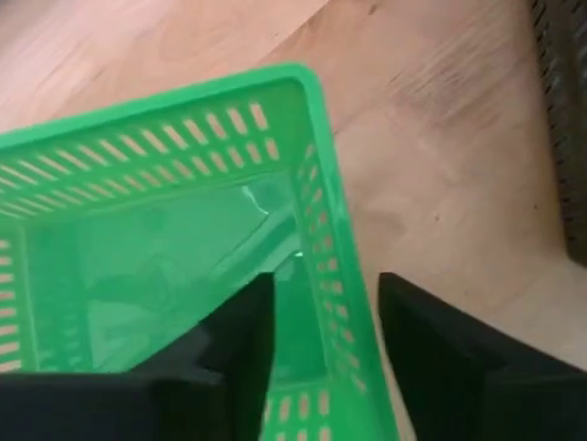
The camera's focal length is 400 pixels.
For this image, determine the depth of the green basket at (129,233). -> 16.3 cm
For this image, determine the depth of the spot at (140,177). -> 14.0 cm
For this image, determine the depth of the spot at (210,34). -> 17.3 cm
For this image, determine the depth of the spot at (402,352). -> 8.6 cm
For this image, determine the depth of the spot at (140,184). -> 14.6 cm
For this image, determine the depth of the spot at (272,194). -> 15.9 cm
